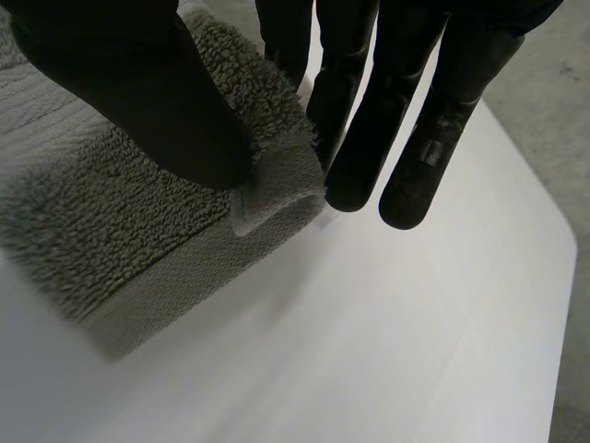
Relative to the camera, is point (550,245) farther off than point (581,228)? No
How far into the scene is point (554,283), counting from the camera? 46.1 cm
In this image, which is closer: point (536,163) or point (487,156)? Point (487,156)
